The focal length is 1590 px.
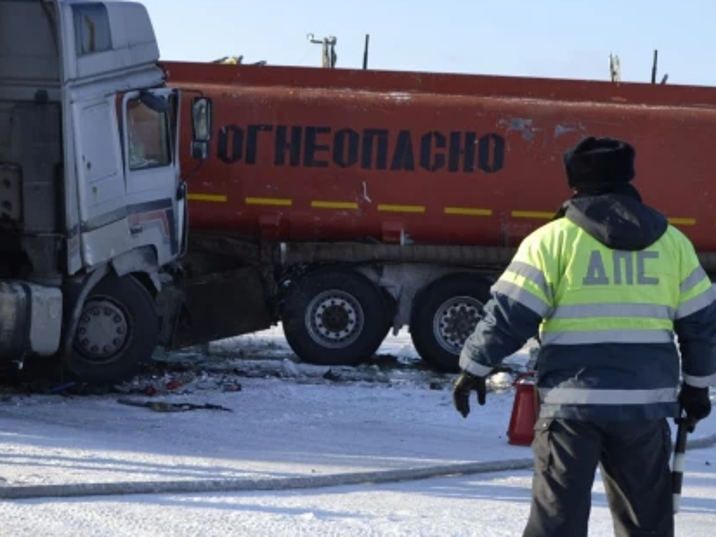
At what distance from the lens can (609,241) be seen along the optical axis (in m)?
5.09

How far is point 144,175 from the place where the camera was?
13108 mm

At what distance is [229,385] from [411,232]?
3318 mm

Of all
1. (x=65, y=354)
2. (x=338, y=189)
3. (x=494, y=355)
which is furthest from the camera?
(x=338, y=189)

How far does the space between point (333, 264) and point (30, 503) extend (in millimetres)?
8513

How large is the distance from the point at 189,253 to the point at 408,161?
91.8 inches

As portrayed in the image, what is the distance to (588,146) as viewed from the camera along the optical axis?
524cm

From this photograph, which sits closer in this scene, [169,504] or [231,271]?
[169,504]

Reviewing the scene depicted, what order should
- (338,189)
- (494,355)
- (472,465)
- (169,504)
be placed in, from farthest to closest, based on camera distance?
(338,189), (472,465), (169,504), (494,355)

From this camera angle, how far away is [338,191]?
614 inches

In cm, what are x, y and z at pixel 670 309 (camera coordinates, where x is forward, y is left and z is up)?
(522, -101, -13)

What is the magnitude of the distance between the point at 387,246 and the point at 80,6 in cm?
453

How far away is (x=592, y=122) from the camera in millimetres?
15691

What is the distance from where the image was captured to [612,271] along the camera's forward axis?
5.12 meters

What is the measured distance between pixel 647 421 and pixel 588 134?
1043 cm

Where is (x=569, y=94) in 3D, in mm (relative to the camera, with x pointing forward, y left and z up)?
(15822, -2082, 1719)

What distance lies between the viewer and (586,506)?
507cm

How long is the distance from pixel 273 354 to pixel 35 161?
528 cm

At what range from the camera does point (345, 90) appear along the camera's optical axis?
15708 mm

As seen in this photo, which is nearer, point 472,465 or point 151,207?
point 472,465

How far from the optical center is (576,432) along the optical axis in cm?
509

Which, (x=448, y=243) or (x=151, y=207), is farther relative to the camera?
(x=448, y=243)

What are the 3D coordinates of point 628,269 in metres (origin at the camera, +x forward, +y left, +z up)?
(5.14, -0.86, 0.00)
